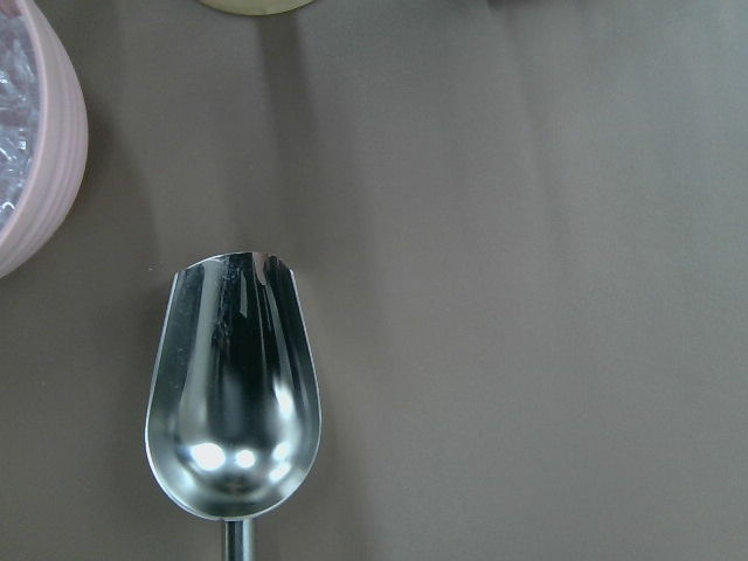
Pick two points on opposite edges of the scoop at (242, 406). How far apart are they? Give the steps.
Actual span ≈ 9.7 cm
Opposite edges: (147, 406), (320, 406)
Span in pixels = 320 - 147 = 173 px
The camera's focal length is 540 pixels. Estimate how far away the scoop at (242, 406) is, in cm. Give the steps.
Distance = focal length × actual span / span in pixels = 540 × 9.7 / 173 = 30.3 cm
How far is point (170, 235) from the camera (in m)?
0.336
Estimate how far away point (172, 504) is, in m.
0.339
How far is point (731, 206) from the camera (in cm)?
32.6
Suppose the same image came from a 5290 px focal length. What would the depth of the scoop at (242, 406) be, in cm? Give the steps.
Distance = focal length × actual span / span in pixels = 5290 × 9.7 / 173 = 296.6 cm
